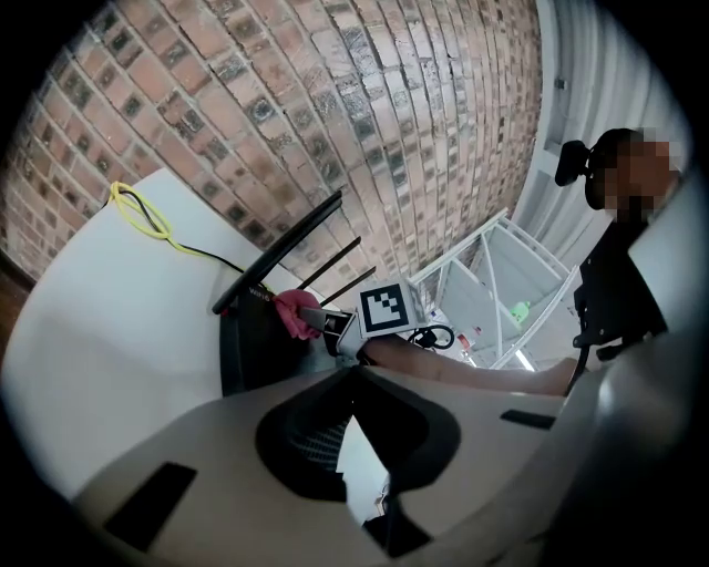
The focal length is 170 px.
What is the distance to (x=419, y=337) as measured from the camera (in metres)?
0.219

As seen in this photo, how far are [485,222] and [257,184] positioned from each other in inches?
52.17

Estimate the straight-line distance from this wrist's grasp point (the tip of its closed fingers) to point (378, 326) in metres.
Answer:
0.088

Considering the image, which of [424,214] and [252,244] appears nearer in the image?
[252,244]

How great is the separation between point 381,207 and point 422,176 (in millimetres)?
187

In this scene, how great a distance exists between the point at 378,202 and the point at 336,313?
419 mm

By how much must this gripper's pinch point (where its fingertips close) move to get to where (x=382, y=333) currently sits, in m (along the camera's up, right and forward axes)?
(-0.008, 0.026, 0.082)

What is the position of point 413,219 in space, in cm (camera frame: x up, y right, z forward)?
(25.6, 24.2, 63.9)

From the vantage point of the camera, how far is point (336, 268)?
2.102 ft

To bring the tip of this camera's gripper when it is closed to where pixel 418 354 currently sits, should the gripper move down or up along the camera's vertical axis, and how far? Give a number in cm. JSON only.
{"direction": "down", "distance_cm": 3.7}

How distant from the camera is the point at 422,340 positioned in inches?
8.51

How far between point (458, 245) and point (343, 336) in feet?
3.192

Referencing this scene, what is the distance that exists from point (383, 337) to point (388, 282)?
69 millimetres

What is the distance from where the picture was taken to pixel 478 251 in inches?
49.03

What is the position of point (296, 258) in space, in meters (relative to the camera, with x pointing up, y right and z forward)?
(0.076, -0.187, 0.521)

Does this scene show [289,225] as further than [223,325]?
Yes

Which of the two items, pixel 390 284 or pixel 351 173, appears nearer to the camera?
pixel 390 284

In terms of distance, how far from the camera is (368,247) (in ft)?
2.091

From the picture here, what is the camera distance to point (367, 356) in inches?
8.07

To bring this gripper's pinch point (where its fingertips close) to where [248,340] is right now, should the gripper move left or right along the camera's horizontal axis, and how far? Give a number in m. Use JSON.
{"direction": "left", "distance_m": 0.131}

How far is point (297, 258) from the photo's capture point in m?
0.523

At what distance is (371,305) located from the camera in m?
0.207

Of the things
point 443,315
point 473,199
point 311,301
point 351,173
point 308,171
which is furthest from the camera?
point 443,315

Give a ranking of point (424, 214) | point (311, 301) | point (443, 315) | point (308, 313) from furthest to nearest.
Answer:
point (443, 315)
point (424, 214)
point (311, 301)
point (308, 313)

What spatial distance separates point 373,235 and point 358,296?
439 millimetres

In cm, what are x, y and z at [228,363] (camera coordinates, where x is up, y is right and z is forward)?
(-9.0, -13.9, 14.9)

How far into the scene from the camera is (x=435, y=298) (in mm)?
1535
